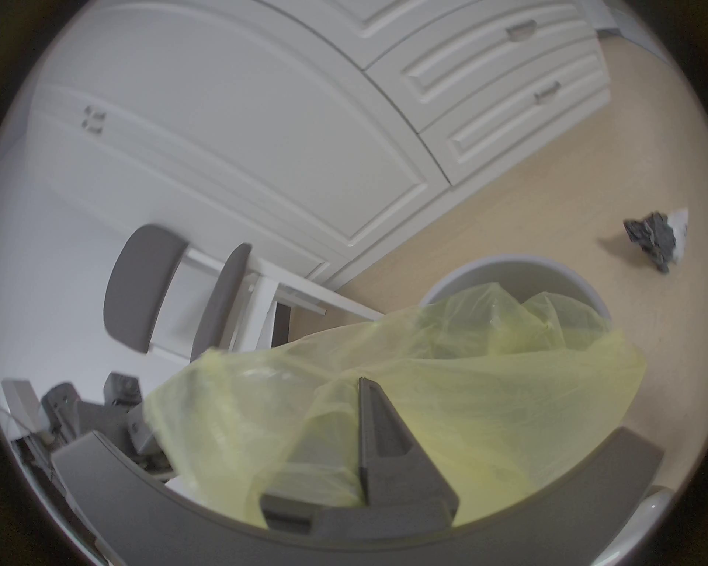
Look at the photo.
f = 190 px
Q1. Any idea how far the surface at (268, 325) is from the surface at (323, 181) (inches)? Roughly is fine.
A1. 31 inches.

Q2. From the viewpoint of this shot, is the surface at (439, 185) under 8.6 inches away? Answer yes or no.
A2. No.

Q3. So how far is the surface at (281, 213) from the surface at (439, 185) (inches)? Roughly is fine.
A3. 17 inches.

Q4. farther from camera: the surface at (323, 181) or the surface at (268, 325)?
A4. The surface at (268, 325).

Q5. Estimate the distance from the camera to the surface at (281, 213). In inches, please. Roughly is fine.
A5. 19 inches.

